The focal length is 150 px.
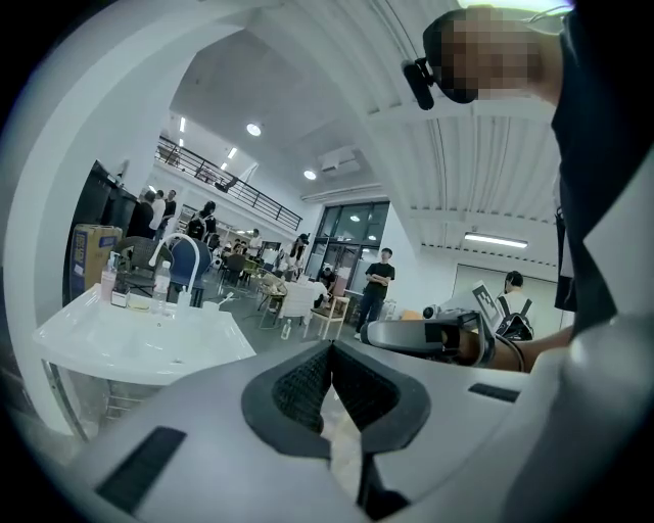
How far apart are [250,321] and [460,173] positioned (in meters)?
3.393

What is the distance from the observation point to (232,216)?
556.5 centimetres

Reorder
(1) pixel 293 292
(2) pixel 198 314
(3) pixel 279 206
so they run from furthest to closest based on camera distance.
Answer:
1. (3) pixel 279 206
2. (1) pixel 293 292
3. (2) pixel 198 314

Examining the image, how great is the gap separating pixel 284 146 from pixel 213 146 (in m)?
3.034

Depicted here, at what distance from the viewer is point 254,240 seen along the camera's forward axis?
4697mm

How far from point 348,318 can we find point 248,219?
5.502 m

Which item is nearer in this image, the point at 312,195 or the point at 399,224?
the point at 399,224

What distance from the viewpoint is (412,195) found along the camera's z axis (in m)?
2.281

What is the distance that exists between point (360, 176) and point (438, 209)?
431.8 cm

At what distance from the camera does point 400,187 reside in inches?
80.16

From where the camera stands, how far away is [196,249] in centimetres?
54.5

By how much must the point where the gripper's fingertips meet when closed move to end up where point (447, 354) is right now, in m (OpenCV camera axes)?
(0.125, 0.050, 0.022)

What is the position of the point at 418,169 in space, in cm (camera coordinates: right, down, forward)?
(120.7, -125.9, 170.4)

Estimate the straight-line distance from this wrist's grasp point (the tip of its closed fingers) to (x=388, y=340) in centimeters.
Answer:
5.7

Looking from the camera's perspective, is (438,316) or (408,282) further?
(408,282)

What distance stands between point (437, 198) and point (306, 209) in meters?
6.515

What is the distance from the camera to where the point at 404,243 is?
445.0cm

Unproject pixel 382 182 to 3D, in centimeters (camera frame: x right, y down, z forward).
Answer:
(75.7, -112.2, 193.5)

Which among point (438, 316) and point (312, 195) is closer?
point (438, 316)

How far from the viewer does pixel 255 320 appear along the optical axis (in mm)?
2006

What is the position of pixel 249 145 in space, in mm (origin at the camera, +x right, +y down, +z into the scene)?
(-3295, -4955, 5157)

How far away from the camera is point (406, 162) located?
1681 mm

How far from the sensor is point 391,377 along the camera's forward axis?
0.213 ft

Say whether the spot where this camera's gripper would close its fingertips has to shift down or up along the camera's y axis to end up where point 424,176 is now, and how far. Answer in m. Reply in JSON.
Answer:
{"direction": "up", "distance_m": 1.263}

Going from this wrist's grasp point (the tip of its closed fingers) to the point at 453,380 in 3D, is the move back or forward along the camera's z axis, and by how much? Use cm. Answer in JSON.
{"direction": "back", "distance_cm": 5.0}

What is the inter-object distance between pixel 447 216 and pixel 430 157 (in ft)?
4.013

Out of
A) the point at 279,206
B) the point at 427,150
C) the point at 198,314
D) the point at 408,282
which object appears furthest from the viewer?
the point at 279,206
